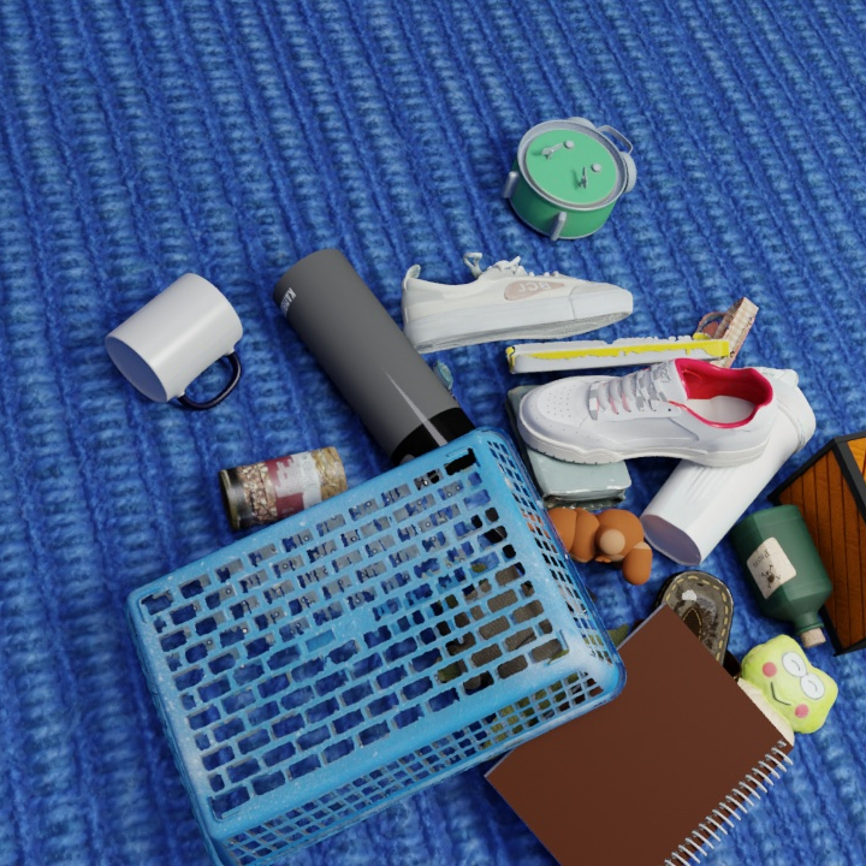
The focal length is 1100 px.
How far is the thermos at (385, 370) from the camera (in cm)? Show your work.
Edges: (297, 261), (434, 449)
Physical size parallel to the image plane ≈ 22.2 cm
Size in pixels = √((434 − 297)² + (449 − 261)²) = 233 px
Depth = focal length × physical size ÷ size in pixels = 1100 × 22.2 ÷ 233 = 104.8 cm
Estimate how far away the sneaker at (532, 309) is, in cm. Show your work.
Edges: (401, 316), (629, 291)
Physical size parallel to the image plane ≈ 23.2 cm
Size in pixels = √((629 − 401)² + (316 − 291)²) = 229 px
Depth = focal length × physical size ÷ size in pixels = 1100 × 23.2 ÷ 229 = 111.4 cm
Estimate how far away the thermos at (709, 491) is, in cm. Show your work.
Edges: (797, 376), (655, 549)
Physical size parallel to the image plane ≈ 22.0 cm
Size in pixels = √((797 − 655)² + (549 − 376)²) = 224 px
Depth = focal length × physical size ÷ size in pixels = 1100 × 22.0 ÷ 224 = 108.0 cm
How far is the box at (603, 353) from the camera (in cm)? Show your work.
Edges: (507, 360), (729, 346)
Physical size parallel to the image plane ≈ 21.8 cm
Size in pixels = √((729 − 507)² + (360 − 346)²) = 222 px
Depth = focal length × physical size ÷ size in pixels = 1100 × 21.8 ÷ 222 = 108.0 cm
